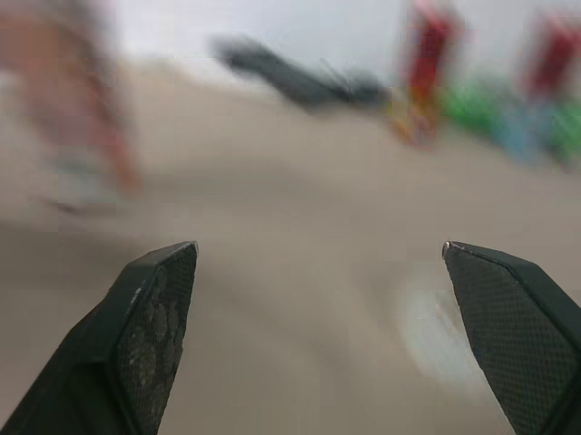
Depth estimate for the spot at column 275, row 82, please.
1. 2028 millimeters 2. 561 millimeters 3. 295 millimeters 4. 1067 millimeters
2.
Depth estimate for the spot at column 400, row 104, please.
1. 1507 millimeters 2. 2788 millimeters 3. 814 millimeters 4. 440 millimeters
4.
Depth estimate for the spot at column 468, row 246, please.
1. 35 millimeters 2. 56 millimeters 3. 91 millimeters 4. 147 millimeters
3.
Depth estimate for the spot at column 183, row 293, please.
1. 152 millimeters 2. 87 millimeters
2.
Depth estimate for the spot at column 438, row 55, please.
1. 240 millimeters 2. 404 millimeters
2.
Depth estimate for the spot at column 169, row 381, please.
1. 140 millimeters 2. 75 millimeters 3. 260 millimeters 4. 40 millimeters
2.
